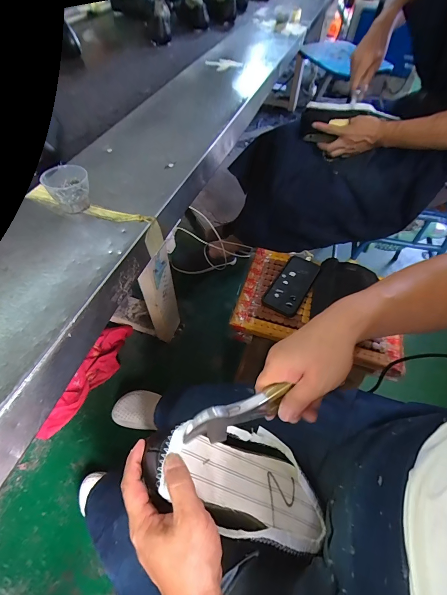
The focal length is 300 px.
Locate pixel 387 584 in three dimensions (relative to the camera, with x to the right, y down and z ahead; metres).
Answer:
(0.136, 0.239, 0.250)

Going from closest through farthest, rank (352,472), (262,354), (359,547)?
(359,547) < (352,472) < (262,354)

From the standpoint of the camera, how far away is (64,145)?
637 mm

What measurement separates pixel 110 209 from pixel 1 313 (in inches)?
8.60

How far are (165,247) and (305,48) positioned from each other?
136.5 centimetres

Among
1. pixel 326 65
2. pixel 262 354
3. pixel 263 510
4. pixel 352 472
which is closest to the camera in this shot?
pixel 263 510

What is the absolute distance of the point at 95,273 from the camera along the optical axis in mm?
398

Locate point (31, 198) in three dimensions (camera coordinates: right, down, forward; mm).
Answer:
(-309, -160, 484)

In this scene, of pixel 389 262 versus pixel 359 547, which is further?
pixel 389 262

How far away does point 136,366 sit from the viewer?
3.534 feet

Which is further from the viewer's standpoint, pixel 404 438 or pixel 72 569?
pixel 72 569

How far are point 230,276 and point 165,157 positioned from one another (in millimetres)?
839

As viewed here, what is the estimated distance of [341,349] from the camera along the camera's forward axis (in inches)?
11.44

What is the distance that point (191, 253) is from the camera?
54.23 inches

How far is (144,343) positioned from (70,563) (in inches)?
24.38

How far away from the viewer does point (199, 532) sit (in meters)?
0.26

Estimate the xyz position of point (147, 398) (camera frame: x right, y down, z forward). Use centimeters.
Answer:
(-24.2, 32.4, 95.9)

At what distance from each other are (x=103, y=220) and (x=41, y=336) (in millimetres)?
200

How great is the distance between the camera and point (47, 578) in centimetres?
75.4

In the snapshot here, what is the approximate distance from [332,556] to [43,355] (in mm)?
402

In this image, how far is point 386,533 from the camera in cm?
26.9

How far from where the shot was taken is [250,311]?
664mm

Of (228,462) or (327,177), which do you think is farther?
(327,177)
